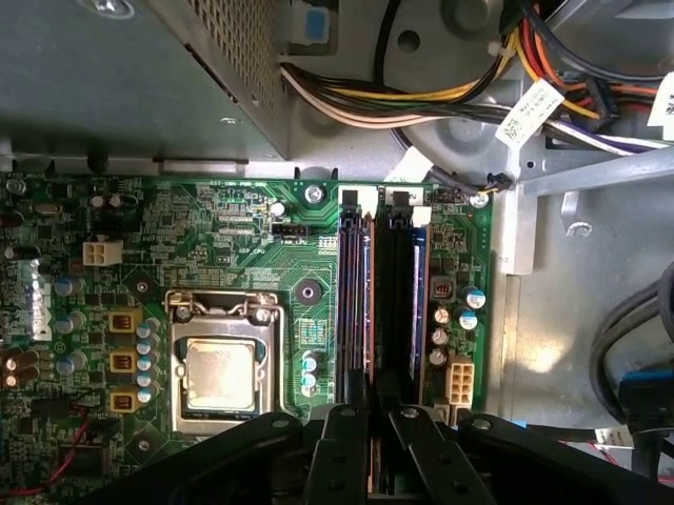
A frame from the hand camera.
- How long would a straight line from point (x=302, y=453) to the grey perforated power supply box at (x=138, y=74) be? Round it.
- approx. 9 cm
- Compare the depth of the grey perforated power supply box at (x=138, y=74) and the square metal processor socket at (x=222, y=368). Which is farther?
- the square metal processor socket
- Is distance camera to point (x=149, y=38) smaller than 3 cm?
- no
